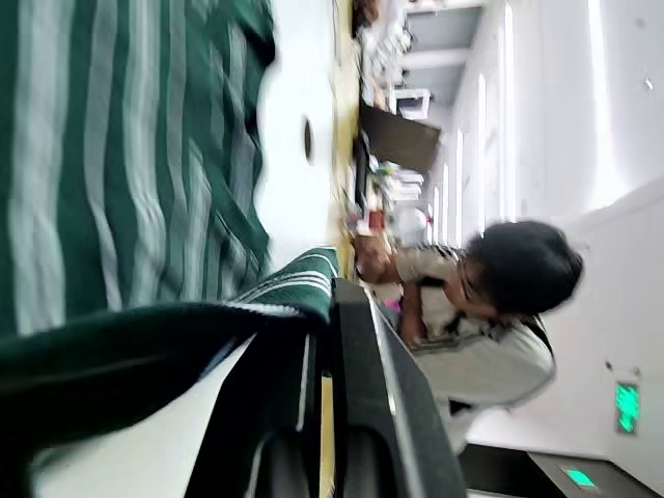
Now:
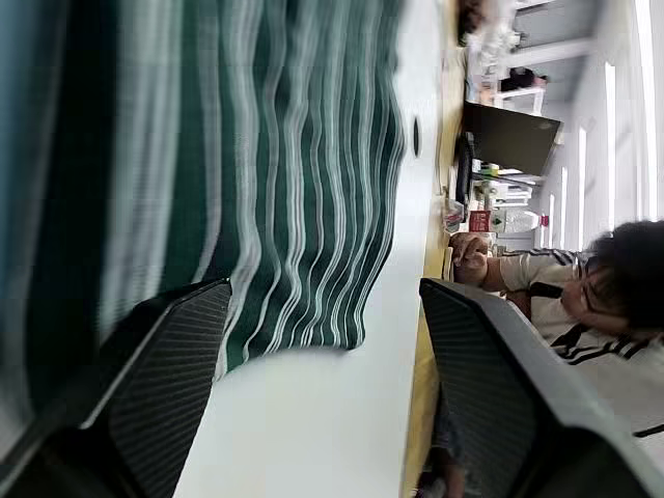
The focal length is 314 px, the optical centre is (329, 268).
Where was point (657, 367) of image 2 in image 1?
[519, 345]
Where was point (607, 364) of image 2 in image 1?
[482, 346]
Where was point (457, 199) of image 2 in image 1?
[355, 201]
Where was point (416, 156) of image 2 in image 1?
[308, 159]
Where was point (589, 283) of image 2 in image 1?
[466, 276]
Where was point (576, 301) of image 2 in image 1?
[456, 291]
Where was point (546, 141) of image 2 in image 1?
[431, 145]
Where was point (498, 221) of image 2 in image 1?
[392, 219]
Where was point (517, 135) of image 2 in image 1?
[407, 138]
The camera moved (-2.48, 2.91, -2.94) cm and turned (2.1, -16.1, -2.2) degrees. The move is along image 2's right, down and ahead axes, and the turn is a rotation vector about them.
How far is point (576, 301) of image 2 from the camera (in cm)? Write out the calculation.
Match in image 1: (456, 291)
Lens distortion: small
Without the rotation = (456, 291) rotated by (-2.1, 16.1, 2.2) degrees = (575, 316)
Parallax in y = 316 - 301 = 15 px
Pixels from centre = 316 - 268 = 48 px
Depth = (focal length * move down - pixels from centre * move ahead) / parallax = (314 * 2.91 - 48 * (-2.94)) / 15 = (913.74 - (-141.12)) / 15 = 1054.86 / 15 = 70.3 cm
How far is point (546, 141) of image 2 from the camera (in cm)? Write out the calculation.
Match in image 1: (431, 145)
Lens distortion: small
Without the rotation = (431, 145) rotated by (-2.1, 16.1, 2.2) degrees = (544, 147)
Parallax in y = 147 - 141 = 6 px, too small to triangulate
Depth: about 83.1 cm
